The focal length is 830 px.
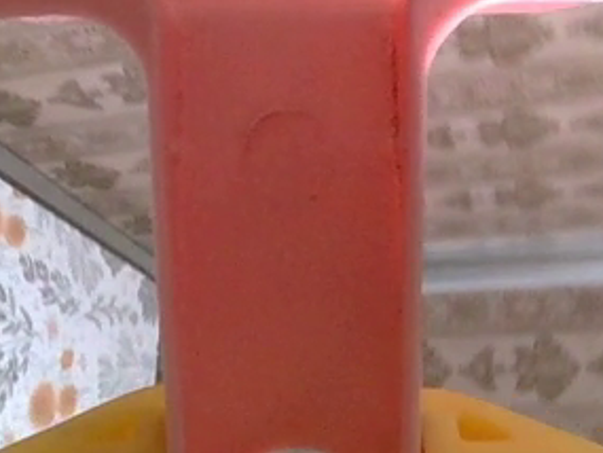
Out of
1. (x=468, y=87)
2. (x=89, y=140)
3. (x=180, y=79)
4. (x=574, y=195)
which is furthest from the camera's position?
(x=574, y=195)

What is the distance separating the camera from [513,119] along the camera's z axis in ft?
2.205

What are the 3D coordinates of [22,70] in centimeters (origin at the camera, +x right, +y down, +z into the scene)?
(-21.5, -12.0, 61.9)

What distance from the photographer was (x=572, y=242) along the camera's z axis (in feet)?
3.004

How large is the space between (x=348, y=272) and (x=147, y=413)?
0.088ft

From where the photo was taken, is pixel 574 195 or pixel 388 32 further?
pixel 574 195

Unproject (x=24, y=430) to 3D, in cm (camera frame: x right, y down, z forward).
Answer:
(-23.9, 17.4, 72.6)

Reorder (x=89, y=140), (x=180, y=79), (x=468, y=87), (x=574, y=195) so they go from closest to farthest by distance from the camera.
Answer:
1. (x=180, y=79)
2. (x=468, y=87)
3. (x=89, y=140)
4. (x=574, y=195)

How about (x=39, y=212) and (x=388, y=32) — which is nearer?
(x=388, y=32)

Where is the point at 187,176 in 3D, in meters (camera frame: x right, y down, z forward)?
(-0.010, -0.005, 0.074)

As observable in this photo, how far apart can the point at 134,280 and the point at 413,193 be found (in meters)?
0.882

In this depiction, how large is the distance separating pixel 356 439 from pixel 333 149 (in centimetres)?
2.7

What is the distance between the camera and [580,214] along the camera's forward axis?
0.856 m

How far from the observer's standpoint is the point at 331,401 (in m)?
0.079

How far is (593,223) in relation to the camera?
87.3 centimetres

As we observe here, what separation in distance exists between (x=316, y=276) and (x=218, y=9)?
0.026 m

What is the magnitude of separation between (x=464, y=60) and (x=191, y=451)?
54.8cm

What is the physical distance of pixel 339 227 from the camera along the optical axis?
0.249ft

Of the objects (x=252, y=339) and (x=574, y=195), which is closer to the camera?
(x=252, y=339)

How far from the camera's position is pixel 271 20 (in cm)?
7.3

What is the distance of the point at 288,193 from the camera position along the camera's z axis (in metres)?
0.075

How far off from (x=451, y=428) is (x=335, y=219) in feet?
0.081

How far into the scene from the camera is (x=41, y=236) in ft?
2.502
